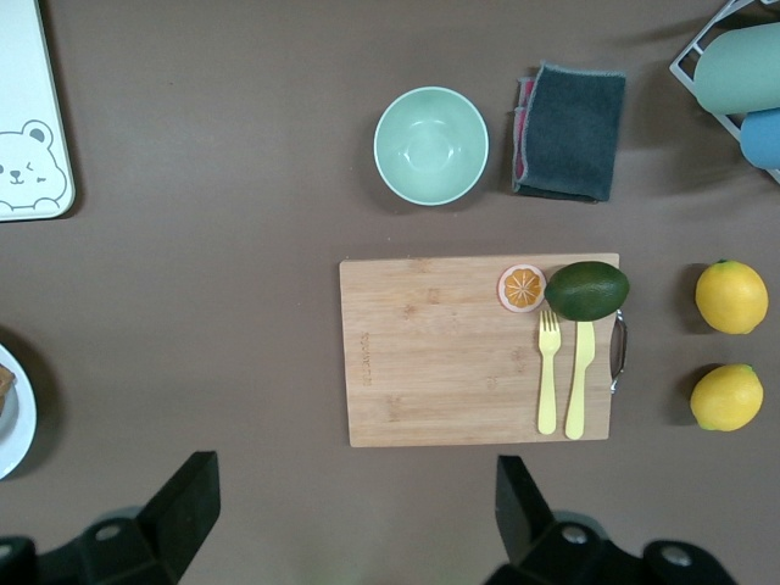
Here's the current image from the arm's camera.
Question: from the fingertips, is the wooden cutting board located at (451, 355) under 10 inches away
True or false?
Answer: false

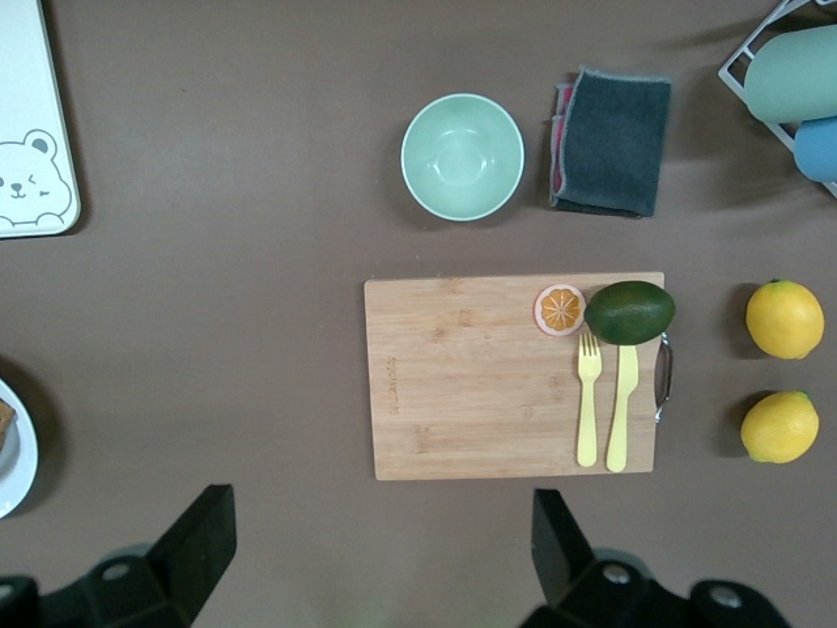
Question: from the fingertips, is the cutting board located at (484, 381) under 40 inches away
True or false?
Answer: true

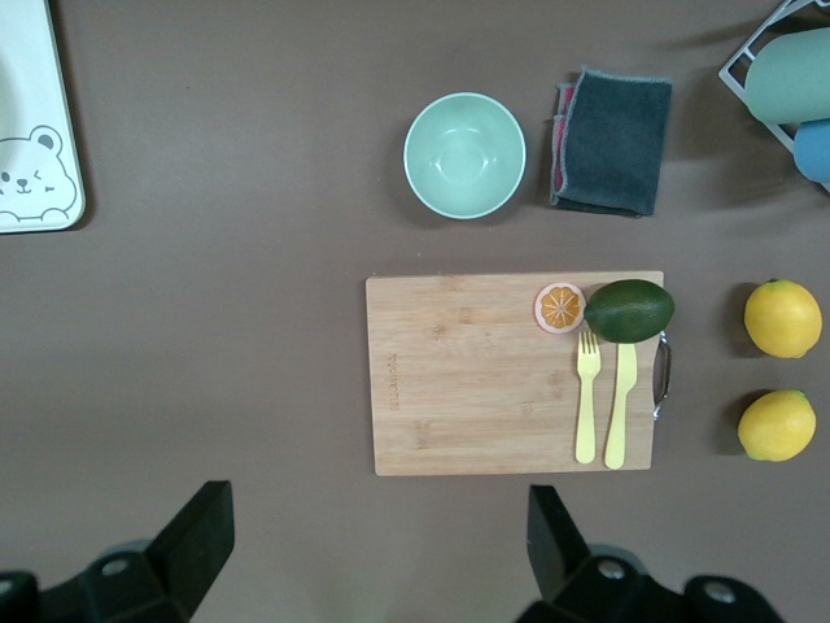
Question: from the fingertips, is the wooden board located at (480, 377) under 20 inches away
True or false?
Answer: true

